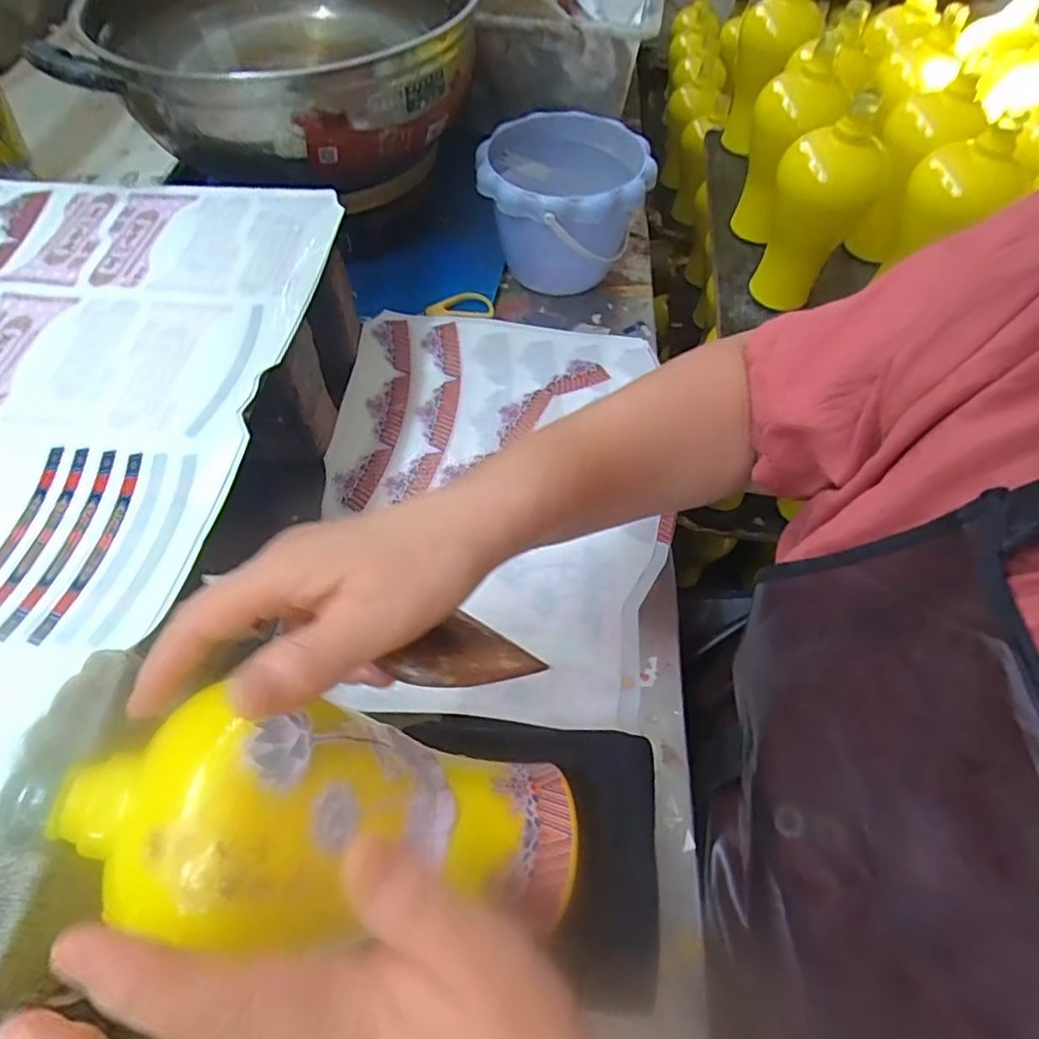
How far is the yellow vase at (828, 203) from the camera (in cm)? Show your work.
Opposite edges: (878, 100), (749, 290)
Physical size ≈ 25.6 cm
Size in pixels = √((878 − 749)² + (290 − 100)²) = 230 px
Focal length ≈ 600 px
Depth = focal length × physical size ÷ size in pixels = 600 × 25.6 ÷ 230 = 66.8 cm
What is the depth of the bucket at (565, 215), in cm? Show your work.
Opposite edges: (565, 111), (565, 296)
Physical size ≈ 18.3 cm
Size in pixels = 296 − 111 = 185 px
Depth = focal length × physical size ÷ size in pixels = 600 × 18.3 ÷ 185 = 59.4 cm
